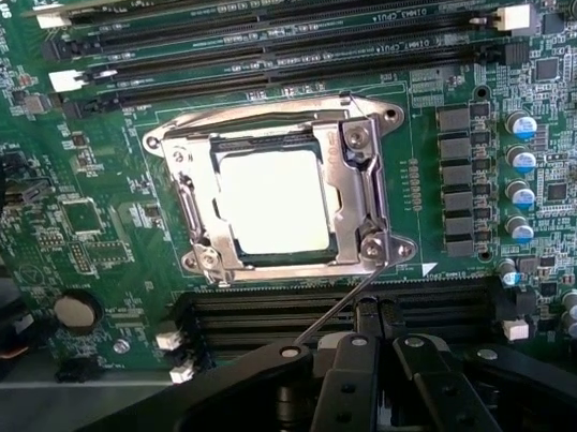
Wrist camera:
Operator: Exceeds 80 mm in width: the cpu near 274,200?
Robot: No
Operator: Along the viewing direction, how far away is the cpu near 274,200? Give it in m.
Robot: The depth is 0.165 m.
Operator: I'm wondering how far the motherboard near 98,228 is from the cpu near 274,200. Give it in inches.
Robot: Looks like 3.5 in.
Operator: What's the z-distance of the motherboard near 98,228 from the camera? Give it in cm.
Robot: Estimated at 19.0 cm.
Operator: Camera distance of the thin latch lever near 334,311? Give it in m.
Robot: Looks like 0.180 m.
